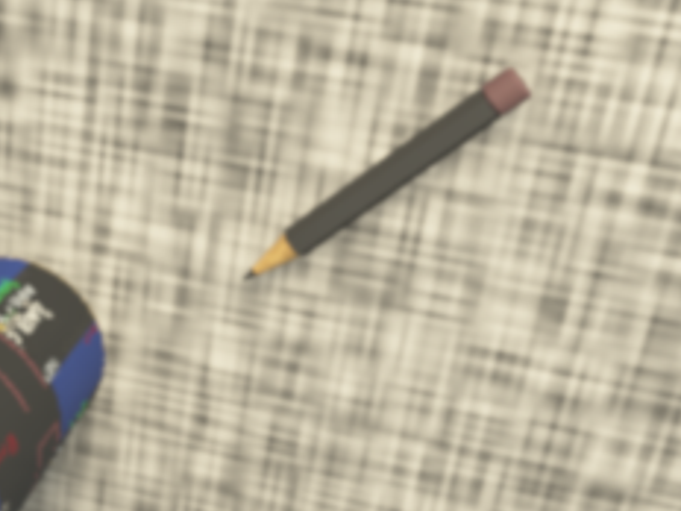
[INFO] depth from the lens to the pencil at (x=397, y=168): 31 centimetres
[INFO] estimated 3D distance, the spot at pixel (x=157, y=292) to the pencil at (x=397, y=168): 9 centimetres
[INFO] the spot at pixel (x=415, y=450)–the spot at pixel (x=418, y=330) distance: 4 centimetres
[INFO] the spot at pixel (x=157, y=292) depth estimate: 34 centimetres
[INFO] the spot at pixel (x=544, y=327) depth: 33 centimetres
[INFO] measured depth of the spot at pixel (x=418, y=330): 34 centimetres
